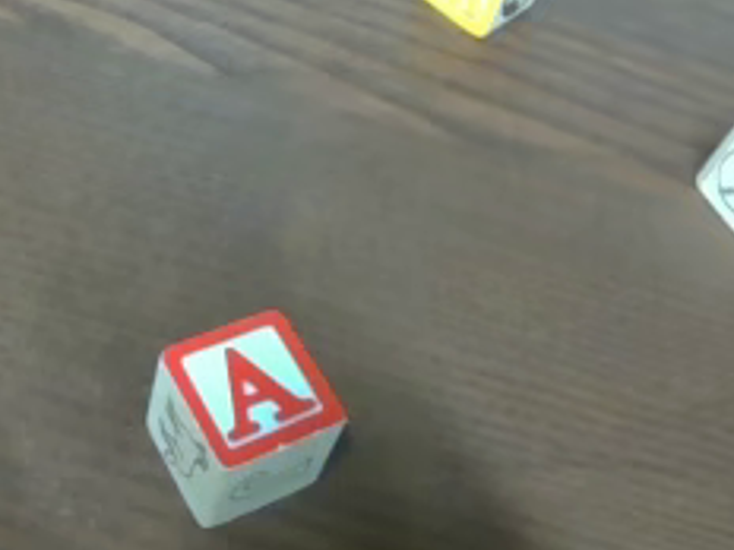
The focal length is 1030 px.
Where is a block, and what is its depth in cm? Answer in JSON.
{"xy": [245, 415], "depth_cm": 20.6}
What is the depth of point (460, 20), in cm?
34.5
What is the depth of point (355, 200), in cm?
28.8
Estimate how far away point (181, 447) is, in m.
0.21
